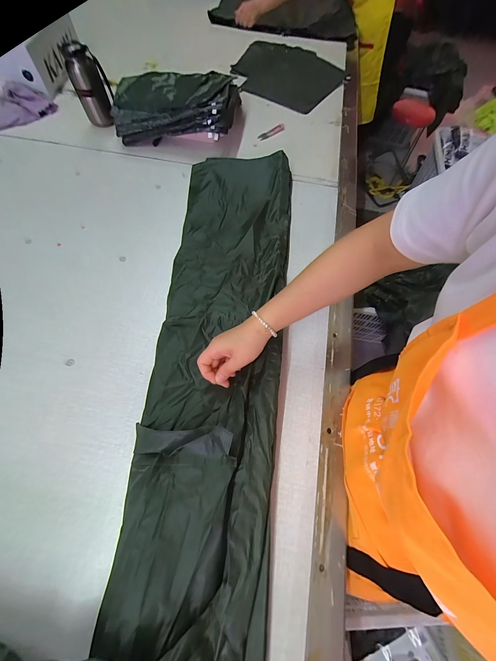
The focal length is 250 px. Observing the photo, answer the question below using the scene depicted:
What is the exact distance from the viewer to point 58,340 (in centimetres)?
47.5

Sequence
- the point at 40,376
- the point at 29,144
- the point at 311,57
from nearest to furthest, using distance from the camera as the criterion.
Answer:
the point at 40,376 → the point at 29,144 → the point at 311,57

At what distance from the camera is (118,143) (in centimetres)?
72.1

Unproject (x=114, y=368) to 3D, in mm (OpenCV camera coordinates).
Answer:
(-241, 69, 459)

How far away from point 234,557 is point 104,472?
0.748 feet

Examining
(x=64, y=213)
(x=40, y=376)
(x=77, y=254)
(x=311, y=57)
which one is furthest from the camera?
(x=311, y=57)

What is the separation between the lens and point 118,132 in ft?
2.26

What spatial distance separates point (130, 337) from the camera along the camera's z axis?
490mm

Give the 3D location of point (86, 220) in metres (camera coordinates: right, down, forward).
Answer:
(-0.387, -0.264, 0.610)

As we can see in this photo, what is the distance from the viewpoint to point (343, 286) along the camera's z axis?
35.6 cm

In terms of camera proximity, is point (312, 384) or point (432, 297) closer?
point (312, 384)

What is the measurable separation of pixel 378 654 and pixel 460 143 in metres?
2.35

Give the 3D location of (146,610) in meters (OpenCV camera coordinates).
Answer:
(-0.114, 0.315, 0.287)

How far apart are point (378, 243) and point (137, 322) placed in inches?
17.14

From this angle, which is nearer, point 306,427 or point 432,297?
point 306,427

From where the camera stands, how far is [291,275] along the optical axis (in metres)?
0.56

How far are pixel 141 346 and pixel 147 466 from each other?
21.2cm

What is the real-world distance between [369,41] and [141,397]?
6.641 feet

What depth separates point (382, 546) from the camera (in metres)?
0.31

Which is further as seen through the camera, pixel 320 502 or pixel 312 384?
pixel 312 384

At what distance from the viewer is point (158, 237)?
58.7 centimetres

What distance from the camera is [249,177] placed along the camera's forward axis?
65.7 centimetres

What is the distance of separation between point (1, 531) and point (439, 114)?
2.85 meters
